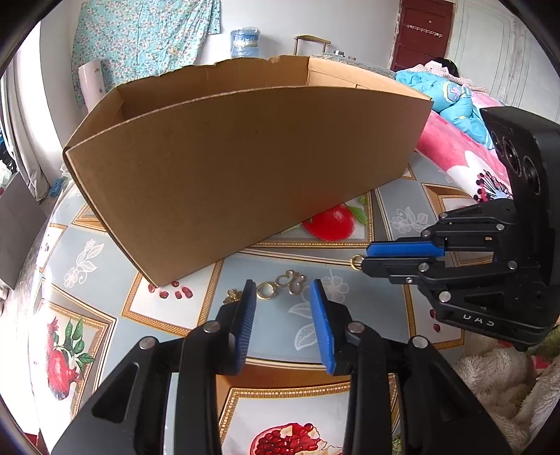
Distance from camera: which is greater, the spot at pixel (191, 341) or the spot at pixel (113, 291)? Answer in a sentence. Between the spot at pixel (113, 291) and the spot at pixel (191, 341), the one that lies farther from the camera is the spot at pixel (113, 291).
Give me the depth of the spot at pixel (122, 173). Answer in a sentence. The spot at pixel (122, 173) has a depth from the camera of 64 millimetres.
Note to self: check how much farther the spot at pixel (402, 189) is from the camera than the spot at pixel (332, 121). Answer in a sentence. The distance from the camera to the spot at pixel (402, 189) minus the distance to the spot at pixel (332, 121) comes out to 110 millimetres.
Report the point-to-point distance between the spot at pixel (122, 173) and the spot at pixel (113, 291). Answer in a sentence. Going straight from the spot at pixel (122, 173) to the spot at pixel (113, 291) covers 108 millimetres.
What's the camera depth reading for the spot at pixel (365, 274)? Answer in a sentence. The distance between the lens and the spot at pixel (365, 274) is 145 millimetres.
Estimate how far from the lens the spot at pixel (439, 170) is. Answer in a sentence. The camera sees the spot at pixel (439, 170) at a depth of 243 millimetres.
